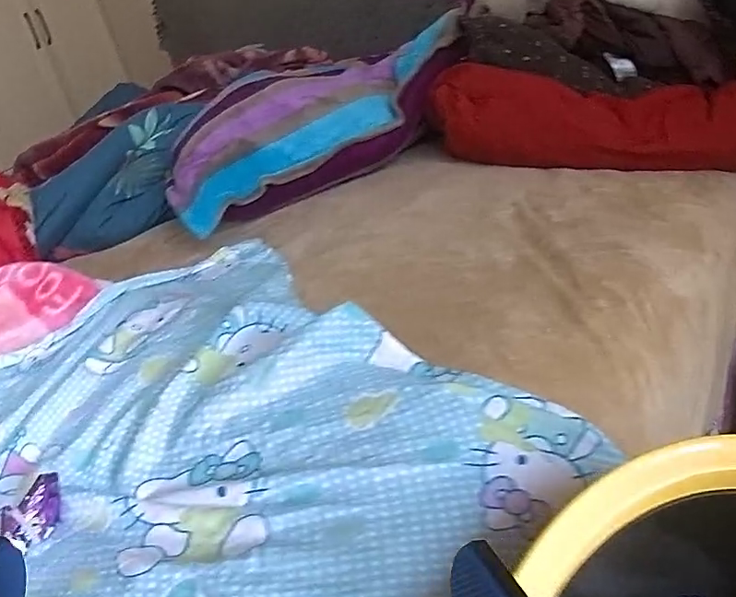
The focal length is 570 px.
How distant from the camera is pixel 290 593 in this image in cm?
24.7

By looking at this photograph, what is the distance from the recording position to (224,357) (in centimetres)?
43.4

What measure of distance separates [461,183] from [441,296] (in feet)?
0.964

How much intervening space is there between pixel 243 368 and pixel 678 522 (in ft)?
0.967

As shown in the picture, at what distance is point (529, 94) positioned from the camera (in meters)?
0.708

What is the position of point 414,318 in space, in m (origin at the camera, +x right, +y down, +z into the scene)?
(0.038, 0.015, 0.459)

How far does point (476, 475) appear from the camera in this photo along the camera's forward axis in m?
0.291

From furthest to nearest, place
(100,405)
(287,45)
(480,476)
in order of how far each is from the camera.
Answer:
(287,45) > (100,405) > (480,476)

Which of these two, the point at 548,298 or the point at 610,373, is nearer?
the point at 610,373

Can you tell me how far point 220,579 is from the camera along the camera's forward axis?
25.6 centimetres

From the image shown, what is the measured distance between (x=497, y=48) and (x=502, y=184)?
21.8 centimetres

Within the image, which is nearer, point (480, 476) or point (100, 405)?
point (480, 476)

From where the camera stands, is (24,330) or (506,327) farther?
(24,330)

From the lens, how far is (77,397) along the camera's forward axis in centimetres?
42.9

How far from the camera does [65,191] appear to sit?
2.676ft

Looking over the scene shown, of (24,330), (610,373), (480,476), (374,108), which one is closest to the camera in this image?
(480,476)

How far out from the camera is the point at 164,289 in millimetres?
597

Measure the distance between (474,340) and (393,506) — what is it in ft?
0.549

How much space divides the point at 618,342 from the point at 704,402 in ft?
0.590

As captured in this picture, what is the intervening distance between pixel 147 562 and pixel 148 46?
9.307 ft

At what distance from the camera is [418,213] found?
66.2 centimetres

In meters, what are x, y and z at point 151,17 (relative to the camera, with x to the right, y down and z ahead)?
(-0.955, -1.422, 2.394)

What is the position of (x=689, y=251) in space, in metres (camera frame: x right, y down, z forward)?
(0.328, -0.060, 0.506)
